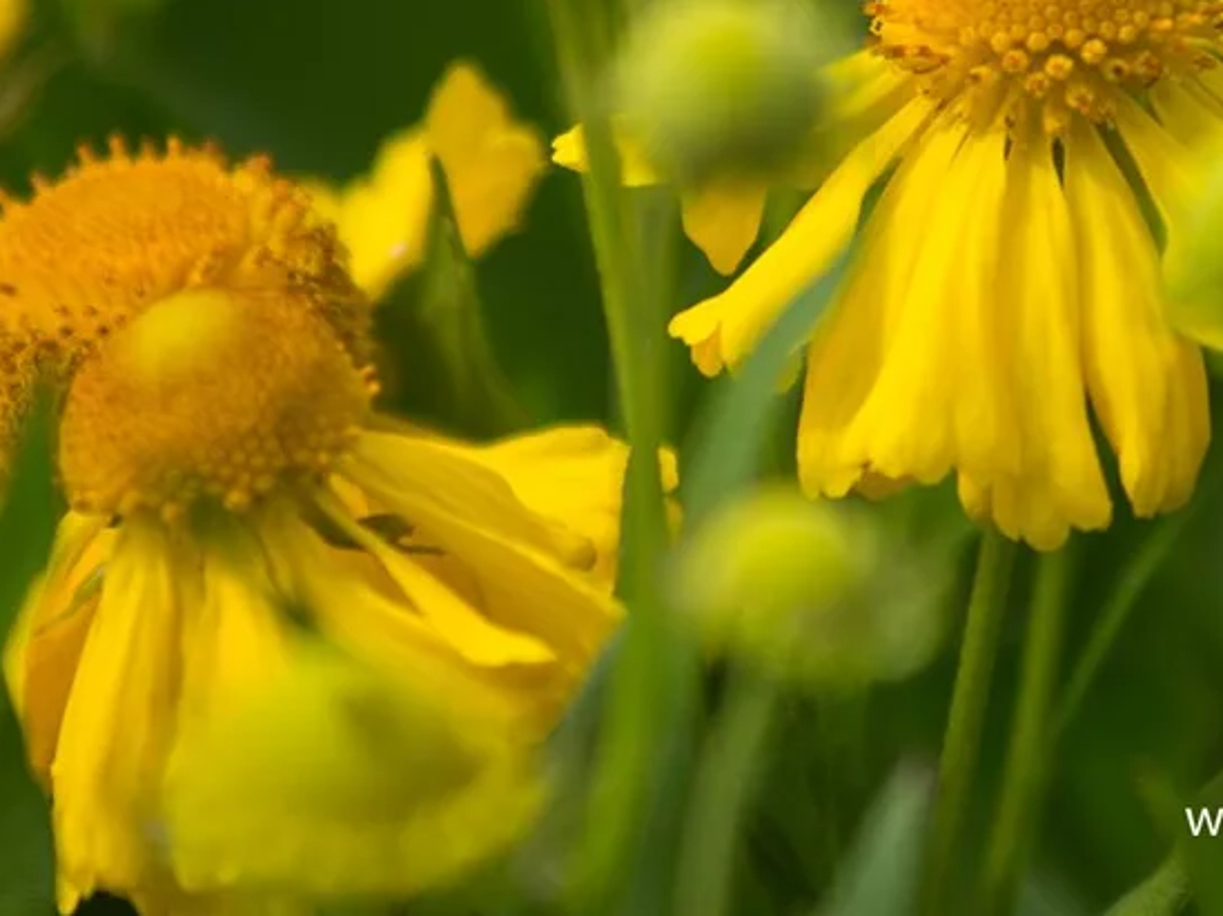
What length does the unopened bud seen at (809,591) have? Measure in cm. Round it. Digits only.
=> 1
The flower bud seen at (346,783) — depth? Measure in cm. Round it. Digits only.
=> 16
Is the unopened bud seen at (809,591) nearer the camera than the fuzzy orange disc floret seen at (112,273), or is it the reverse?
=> unopened bud
